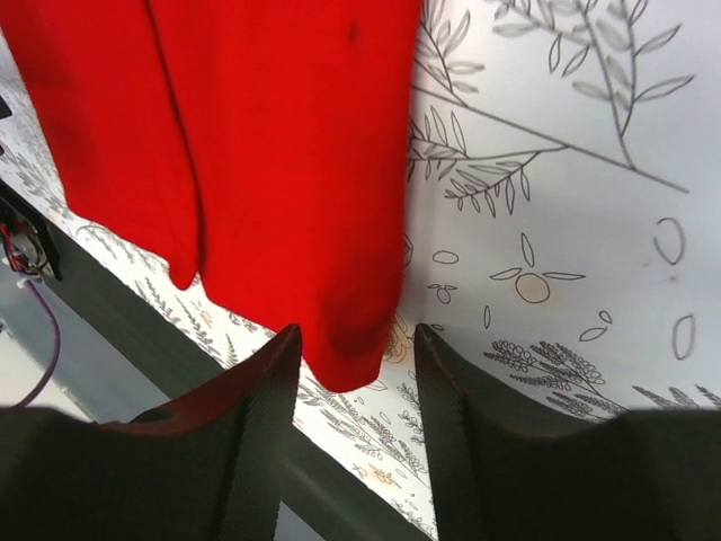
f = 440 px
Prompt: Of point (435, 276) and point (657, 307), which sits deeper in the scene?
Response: Point (435, 276)

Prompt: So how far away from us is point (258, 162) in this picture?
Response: 14.5 cm

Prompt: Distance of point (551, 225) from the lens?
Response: 10.6 cm

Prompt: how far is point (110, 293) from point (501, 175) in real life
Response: 31.9 cm

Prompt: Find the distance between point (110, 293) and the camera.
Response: 33.2 cm

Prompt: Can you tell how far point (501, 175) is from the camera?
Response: 10.7 cm

